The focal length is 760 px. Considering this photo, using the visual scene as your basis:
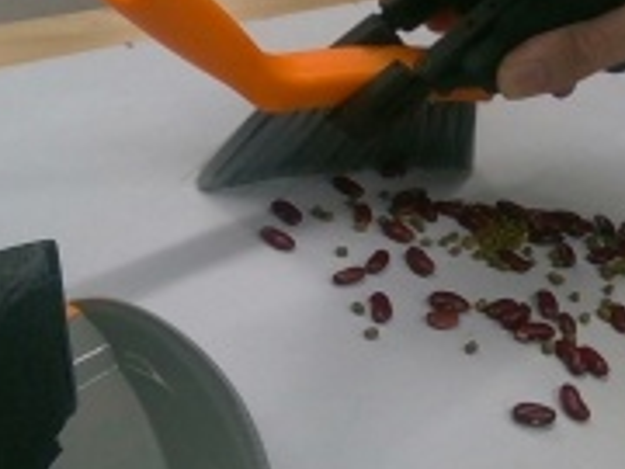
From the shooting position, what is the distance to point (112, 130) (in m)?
0.378

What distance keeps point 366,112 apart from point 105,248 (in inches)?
4.61

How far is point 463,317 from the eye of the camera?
296mm

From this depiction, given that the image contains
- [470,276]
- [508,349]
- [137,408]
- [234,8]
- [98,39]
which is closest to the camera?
[137,408]

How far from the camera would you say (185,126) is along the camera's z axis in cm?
39.3

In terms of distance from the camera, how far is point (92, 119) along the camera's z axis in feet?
1.260

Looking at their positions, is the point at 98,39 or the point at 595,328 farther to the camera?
the point at 98,39

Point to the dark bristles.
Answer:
[338, 140]

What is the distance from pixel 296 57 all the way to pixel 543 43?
0.311 ft

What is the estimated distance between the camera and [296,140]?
0.344 meters

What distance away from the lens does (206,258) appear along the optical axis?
0.306 m

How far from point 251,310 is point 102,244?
6.8 centimetres

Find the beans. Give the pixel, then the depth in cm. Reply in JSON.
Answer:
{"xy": [508, 314], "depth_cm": 29.5}

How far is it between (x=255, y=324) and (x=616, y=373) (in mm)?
138

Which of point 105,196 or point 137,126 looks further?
point 137,126

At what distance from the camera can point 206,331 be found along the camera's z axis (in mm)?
272

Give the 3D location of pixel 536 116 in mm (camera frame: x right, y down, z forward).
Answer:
(140, -74, 465)

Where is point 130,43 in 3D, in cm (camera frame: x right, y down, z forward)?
(-10.9, -11.5, 46.5)

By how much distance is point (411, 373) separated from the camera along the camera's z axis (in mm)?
267
